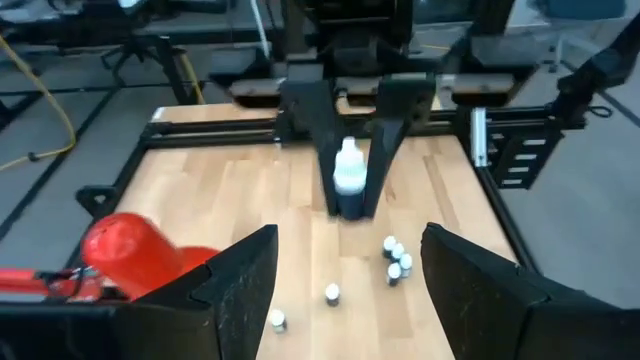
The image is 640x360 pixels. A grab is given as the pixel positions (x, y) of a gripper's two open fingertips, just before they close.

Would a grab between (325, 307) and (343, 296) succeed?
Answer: Yes

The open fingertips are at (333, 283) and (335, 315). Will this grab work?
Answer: Yes

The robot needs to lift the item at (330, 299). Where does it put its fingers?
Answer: [[319, 300], [345, 298]]

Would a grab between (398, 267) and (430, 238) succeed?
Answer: No

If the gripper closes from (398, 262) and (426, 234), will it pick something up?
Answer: No

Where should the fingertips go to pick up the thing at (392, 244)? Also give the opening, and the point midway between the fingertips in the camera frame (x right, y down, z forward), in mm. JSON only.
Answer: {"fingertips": [[384, 264], [413, 262]], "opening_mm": 45, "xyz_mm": [118, 126, 506]}

